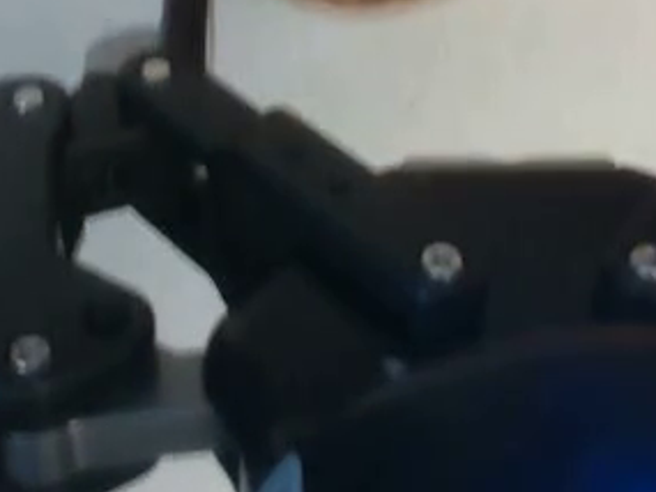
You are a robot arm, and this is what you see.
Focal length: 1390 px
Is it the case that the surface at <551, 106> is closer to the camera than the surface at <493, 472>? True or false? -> false
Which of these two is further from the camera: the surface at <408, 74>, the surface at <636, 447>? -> the surface at <408, 74>
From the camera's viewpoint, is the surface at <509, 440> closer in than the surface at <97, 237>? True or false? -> true
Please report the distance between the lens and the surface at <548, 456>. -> 11.2 cm
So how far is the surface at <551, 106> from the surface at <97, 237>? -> 16.3 cm
